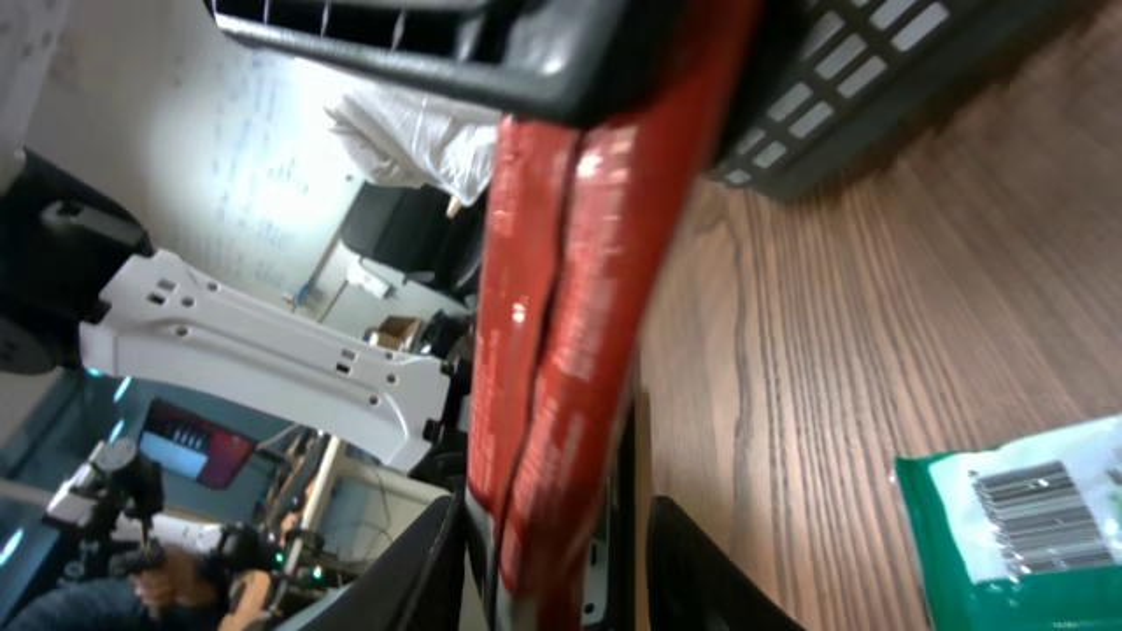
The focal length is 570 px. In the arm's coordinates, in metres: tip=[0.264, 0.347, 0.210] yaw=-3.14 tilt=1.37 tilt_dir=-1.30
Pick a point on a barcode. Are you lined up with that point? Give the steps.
Barcode: at (1049, 537)
Going straight down, the gripper lands: below the picture
Gap right in the picture ≈ 0.022 m
Gap up in the picture ≈ 0.050 m
Picture right, in the arm's axes = (cos(yaw), sin(yaw)) = (cos(-3.14), sin(-3.14)) = (-1.000, -0.002)
Picture up, in the arm's axes = (-sin(yaw), cos(yaw)) = (0.002, -1.000)
Move = gap right * picture right + gap up * picture up = 0.022 * (-1.000, -0.002) + 0.050 * (0.002, -1.000) = (-0.022, -0.050) m
New position = tip + move = (0.264, 0.347) + (-0.022, -0.050) = (0.242, 0.297) m
Distance to move = sqrt((-0.022)^2 + (-0.050)^2) = 0.055 m
Lined up (within 0.02 m)? 0.055 >= 0.02, so no
